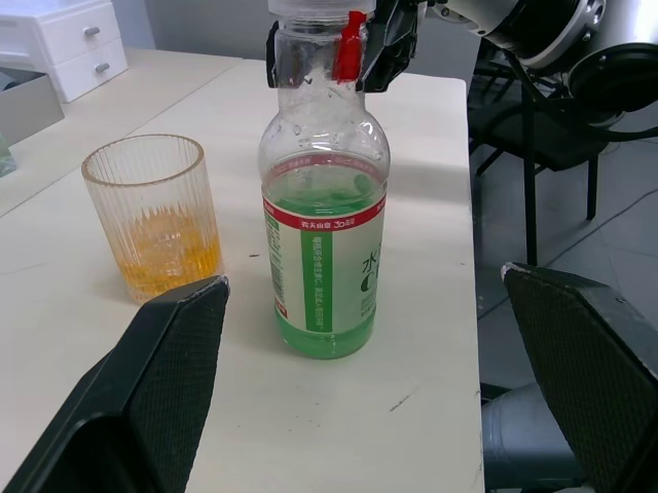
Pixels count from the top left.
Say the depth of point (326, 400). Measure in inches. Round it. 9 in.
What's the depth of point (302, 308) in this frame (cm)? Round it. 21 cm.
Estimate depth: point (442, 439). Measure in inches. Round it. 8 in.
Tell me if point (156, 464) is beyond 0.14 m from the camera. Nope.
